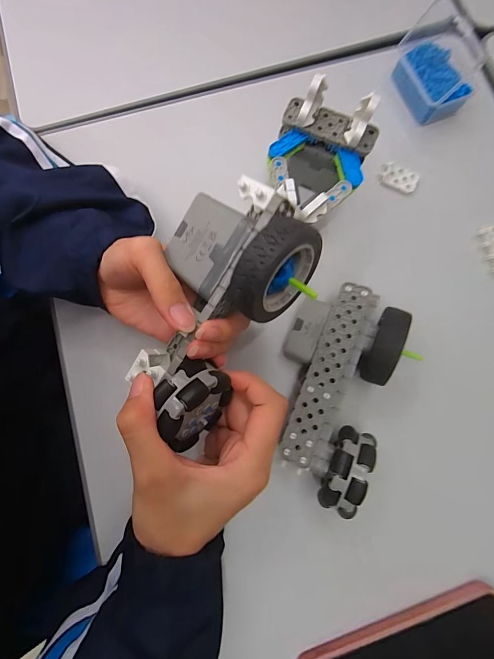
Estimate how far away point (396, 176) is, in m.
0.332
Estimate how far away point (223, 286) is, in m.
0.163
